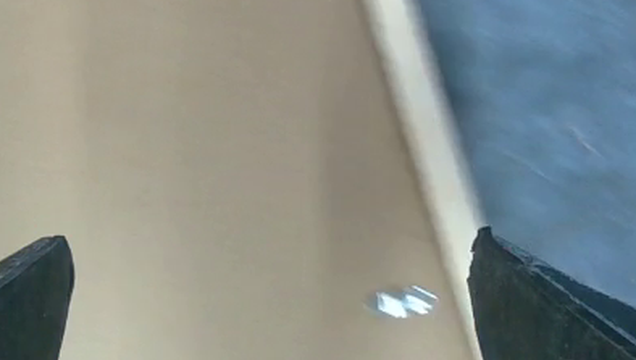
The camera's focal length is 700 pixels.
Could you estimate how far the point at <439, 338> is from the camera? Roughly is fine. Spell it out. two hundred seventy-nine millimetres
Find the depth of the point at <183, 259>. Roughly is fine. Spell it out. two hundred eighty-two millimetres
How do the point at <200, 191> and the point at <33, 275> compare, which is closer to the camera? the point at <33, 275>
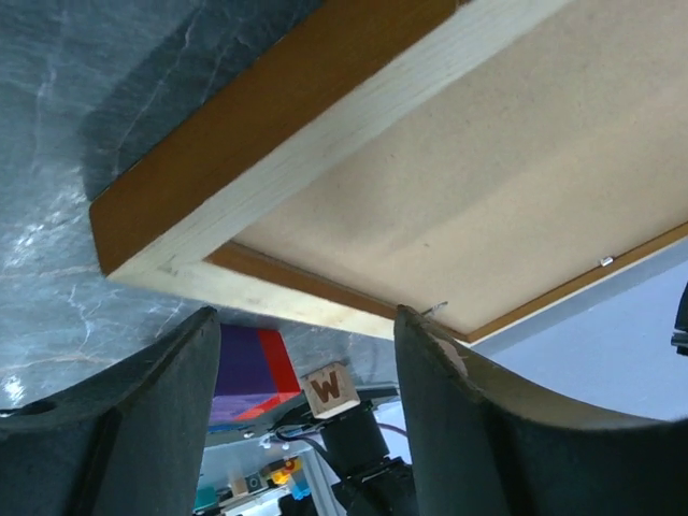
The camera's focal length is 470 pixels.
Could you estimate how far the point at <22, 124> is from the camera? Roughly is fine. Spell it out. seventy-eight millimetres
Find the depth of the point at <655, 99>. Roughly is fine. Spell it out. one hundred sixty-three millimetres
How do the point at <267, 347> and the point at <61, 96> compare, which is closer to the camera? the point at <61, 96>
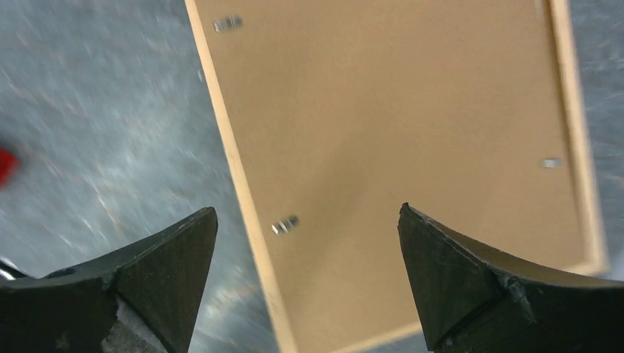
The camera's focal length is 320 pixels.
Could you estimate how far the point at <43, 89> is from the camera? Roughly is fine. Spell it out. two hundred sixty-one millimetres
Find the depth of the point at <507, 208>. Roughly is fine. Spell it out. three hundred millimetres
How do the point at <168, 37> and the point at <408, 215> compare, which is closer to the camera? the point at <408, 215>
